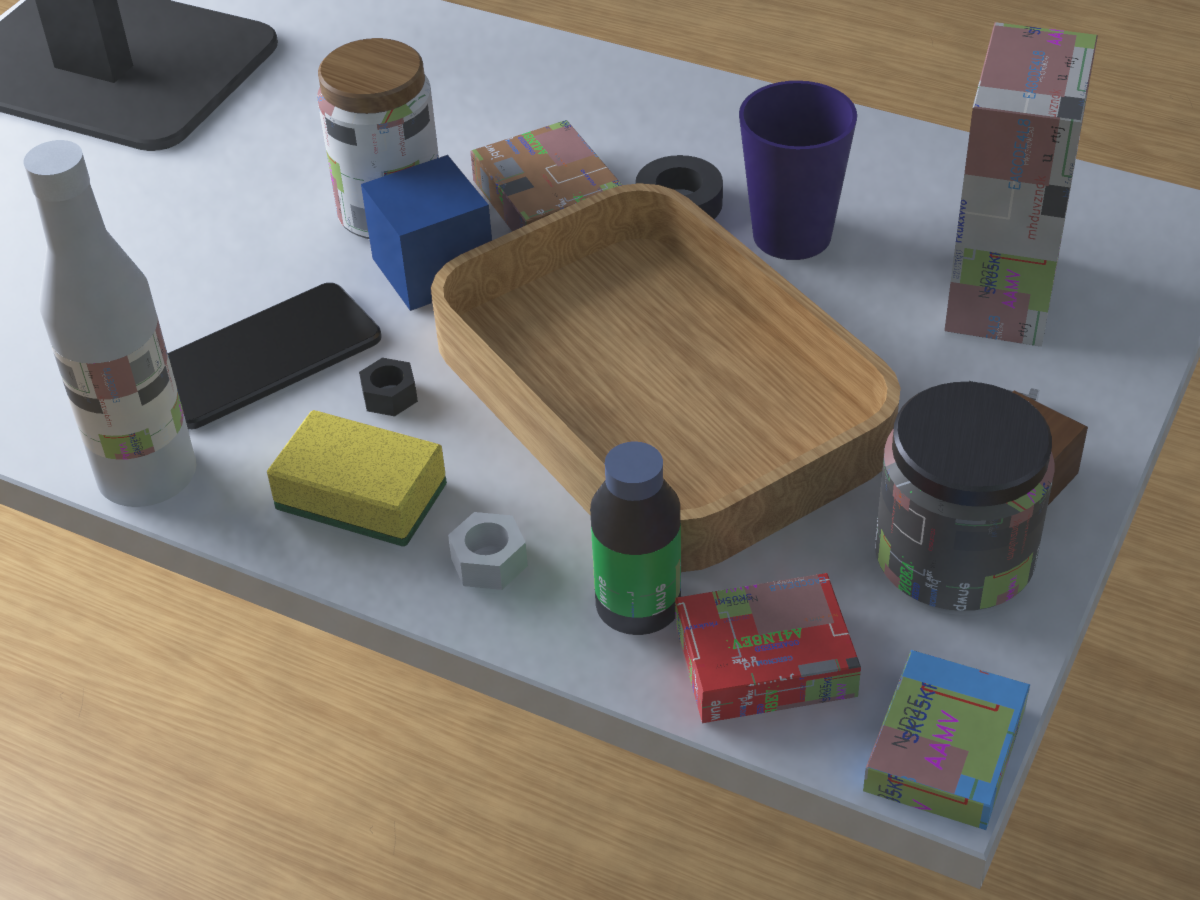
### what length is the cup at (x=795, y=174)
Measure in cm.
11.6 cm.

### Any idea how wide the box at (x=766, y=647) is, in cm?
8.7 cm.

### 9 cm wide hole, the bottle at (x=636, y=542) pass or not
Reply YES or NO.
YES.

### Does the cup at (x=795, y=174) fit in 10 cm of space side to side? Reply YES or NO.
YES.

